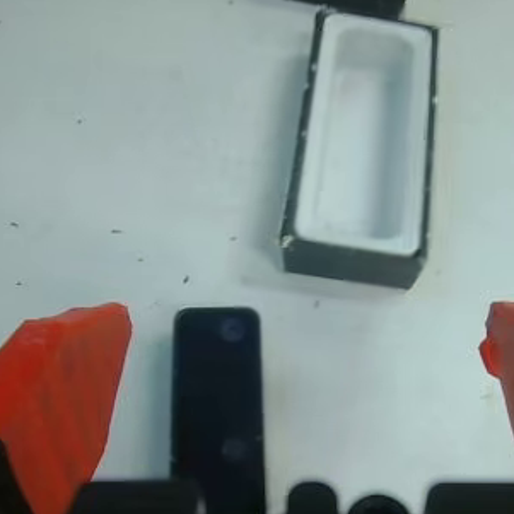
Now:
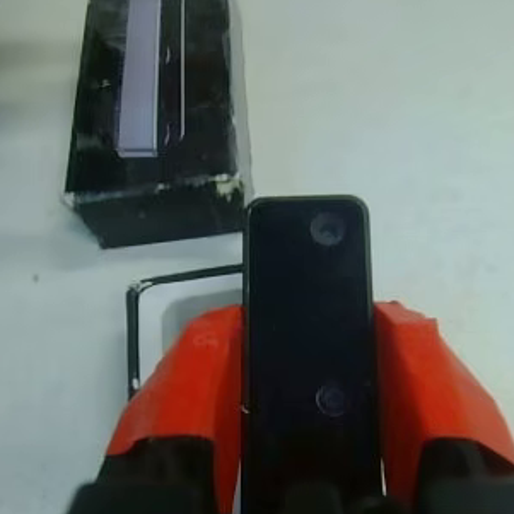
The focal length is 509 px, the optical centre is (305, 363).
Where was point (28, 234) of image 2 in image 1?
out of view
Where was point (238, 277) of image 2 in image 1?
[401, 27]
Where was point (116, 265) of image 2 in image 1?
[294, 13]
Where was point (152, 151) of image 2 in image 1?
out of view
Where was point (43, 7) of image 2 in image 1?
out of view
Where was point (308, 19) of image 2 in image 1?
out of view
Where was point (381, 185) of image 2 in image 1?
[505, 23]
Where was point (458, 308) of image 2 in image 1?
out of view
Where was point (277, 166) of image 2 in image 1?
out of view
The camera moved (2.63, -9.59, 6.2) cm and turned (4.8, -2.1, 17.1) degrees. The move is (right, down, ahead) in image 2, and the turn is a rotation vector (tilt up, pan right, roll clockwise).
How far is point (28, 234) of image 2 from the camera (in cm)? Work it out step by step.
Match in image 1: out of view, so can't triangulate
Depth ≈ 18.5 cm
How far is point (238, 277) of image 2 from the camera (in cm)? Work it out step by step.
Match in image 1: (401, 27)
Lens distortion: small
With the camera's turn undone = (401, 27) rotated by (-4.8, 2.1, -17.1) degrees = (322, 68)
Parallax in y = 68 − 277 = -209 px
Pixels from centre = 68 − 363 = -295 px
Depth = (focal length × move down − pixels from centre × move ahead) / parallax = (509 × (-9.59) − (-295) × 6.2) / (-209) = (-4881.31 − (-1829)) / (-209) = -3052.31 / (-209) = 14.6 cm
